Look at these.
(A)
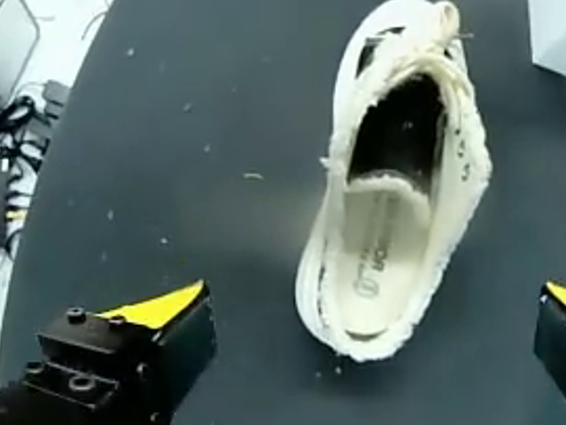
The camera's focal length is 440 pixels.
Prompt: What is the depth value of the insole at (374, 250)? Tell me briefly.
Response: The insole at (374, 250) sits 0.289 meters from the camera.

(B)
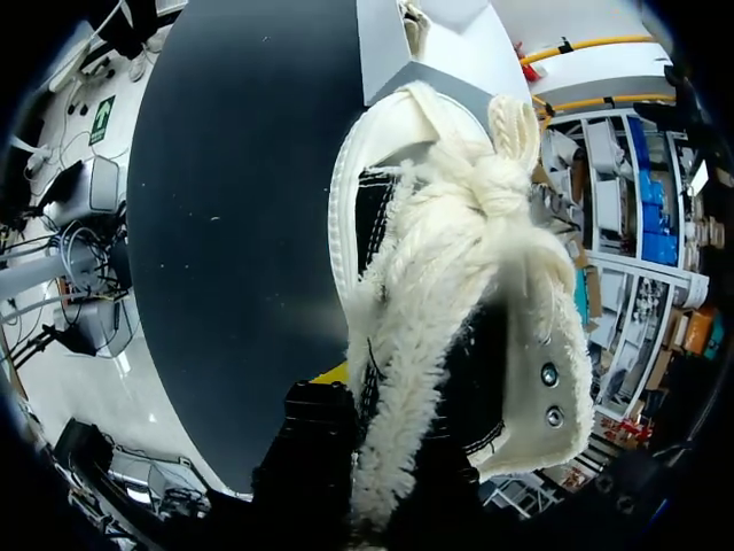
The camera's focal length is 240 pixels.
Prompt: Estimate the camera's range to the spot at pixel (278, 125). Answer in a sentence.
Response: Relative to the camera, the spot at pixel (278, 125) sits at a depth of 0.282 meters.

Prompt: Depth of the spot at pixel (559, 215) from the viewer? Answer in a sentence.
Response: The camera is separated from the spot at pixel (559, 215) by 1.282 meters.

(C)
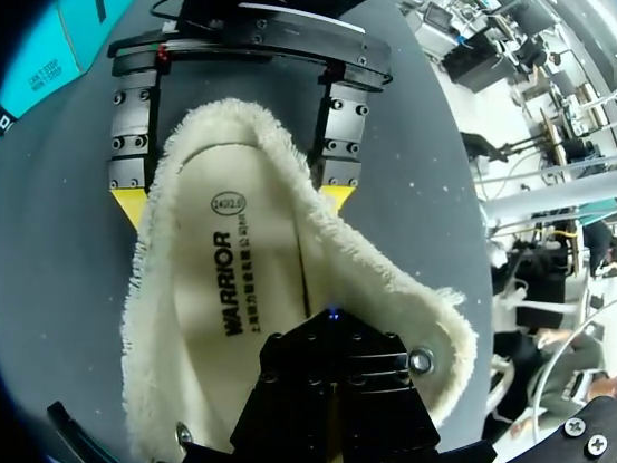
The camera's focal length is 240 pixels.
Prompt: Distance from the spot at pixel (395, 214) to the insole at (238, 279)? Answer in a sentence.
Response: Taking depth into account, the insole at (238, 279) and the spot at pixel (395, 214) are 0.125 meters apart.

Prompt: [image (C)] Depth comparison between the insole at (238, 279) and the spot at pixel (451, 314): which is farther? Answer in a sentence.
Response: Seen from the camera, of the insole at (238, 279) and the spot at pixel (451, 314) the further one is the insole at (238, 279).

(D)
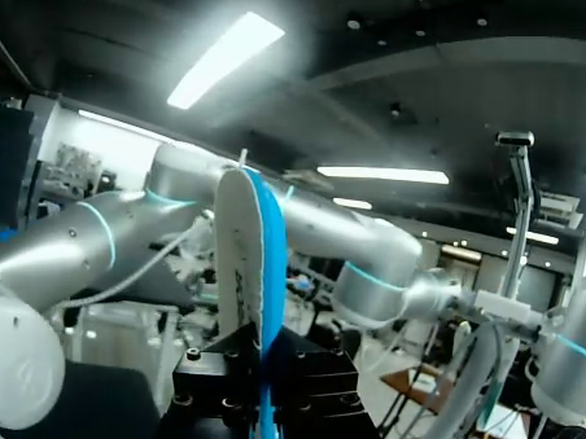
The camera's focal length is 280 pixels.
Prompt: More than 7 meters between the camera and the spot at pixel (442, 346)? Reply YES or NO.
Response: NO

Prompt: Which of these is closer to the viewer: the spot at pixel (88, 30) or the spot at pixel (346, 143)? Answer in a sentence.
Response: Of the spot at pixel (88, 30) and the spot at pixel (346, 143), nearest the camera position is the spot at pixel (88, 30).

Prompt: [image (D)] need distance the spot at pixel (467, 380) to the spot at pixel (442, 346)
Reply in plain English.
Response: Straight-line distance, the spot at pixel (467, 380) to the spot at pixel (442, 346): 3.389 meters.

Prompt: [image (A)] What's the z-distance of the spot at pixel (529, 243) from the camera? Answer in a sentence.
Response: The camera is separated from the spot at pixel (529, 243) by 0.326 meters.

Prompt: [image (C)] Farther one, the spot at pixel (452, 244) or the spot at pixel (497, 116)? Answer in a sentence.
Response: Comparing how far the spot at pixel (452, 244) and the spot at pixel (497, 116) are from the camera, the farther is the spot at pixel (497, 116).

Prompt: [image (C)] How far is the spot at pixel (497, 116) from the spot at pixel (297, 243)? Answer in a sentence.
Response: The estimated distance from the spot at pixel (297, 243) to the spot at pixel (497, 116) is 3.036 meters.

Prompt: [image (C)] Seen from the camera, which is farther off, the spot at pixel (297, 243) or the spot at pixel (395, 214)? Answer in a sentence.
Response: As for the spot at pixel (297, 243) and the spot at pixel (395, 214), the farther away is the spot at pixel (395, 214).

